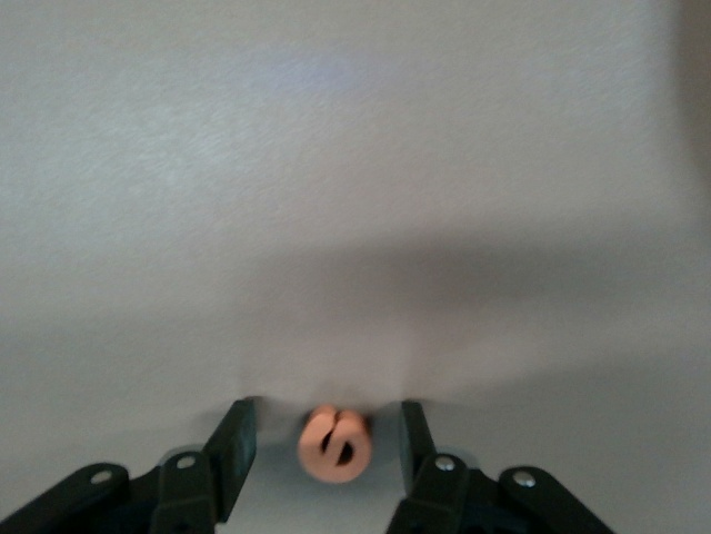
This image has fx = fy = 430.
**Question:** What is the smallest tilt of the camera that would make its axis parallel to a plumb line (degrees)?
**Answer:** 8

